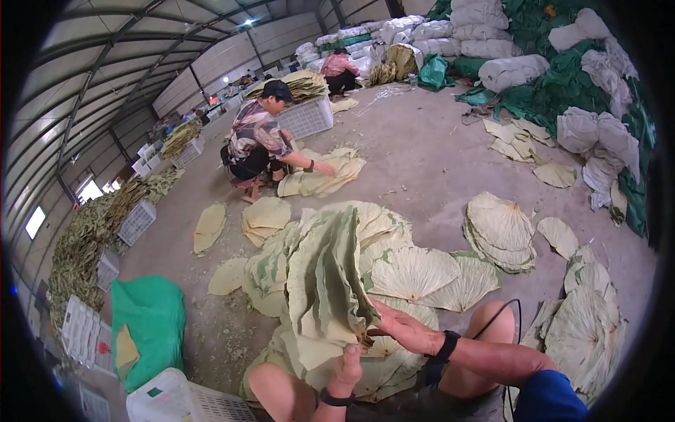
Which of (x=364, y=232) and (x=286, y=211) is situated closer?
(x=364, y=232)

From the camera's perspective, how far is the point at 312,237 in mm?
276

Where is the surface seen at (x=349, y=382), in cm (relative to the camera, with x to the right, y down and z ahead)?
(2.5, 29.6, 25.7)

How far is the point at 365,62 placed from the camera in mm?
3301

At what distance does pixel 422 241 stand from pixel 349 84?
8.037 ft

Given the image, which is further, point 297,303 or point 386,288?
point 386,288

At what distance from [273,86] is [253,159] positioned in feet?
1.759

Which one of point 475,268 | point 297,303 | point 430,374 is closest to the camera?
point 297,303

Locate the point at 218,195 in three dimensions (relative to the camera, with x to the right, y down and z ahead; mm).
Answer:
(-1158, -45, 1943)

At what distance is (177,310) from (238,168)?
1.030m

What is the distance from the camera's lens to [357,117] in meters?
2.099

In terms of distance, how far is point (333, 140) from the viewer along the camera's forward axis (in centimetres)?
186.2

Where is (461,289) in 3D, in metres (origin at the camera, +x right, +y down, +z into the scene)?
(0.505, 0.354, 0.690)

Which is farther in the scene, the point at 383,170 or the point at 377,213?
the point at 383,170

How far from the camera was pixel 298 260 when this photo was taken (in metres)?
0.243

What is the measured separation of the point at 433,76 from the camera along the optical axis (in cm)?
202.7

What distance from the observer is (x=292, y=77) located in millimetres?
1683

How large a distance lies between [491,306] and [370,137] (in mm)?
1566

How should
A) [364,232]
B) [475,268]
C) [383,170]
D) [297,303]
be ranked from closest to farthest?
[297,303]
[475,268]
[364,232]
[383,170]

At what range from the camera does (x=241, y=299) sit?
3.427 feet

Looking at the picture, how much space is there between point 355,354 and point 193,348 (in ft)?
3.905

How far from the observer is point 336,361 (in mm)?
284

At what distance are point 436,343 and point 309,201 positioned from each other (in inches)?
49.34
